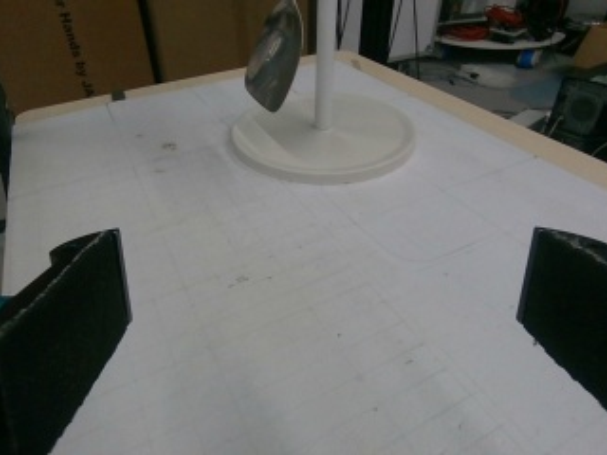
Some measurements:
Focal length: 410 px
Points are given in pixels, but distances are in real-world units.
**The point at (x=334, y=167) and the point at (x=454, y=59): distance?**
approximately 2954 mm

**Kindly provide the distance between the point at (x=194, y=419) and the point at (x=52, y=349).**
approximately 179 mm

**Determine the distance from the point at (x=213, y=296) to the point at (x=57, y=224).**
approximately 176 mm

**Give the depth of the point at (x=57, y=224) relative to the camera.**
approximately 353 mm

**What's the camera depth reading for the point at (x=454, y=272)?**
approximately 309 mm

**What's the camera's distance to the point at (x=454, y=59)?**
approximately 2940 mm

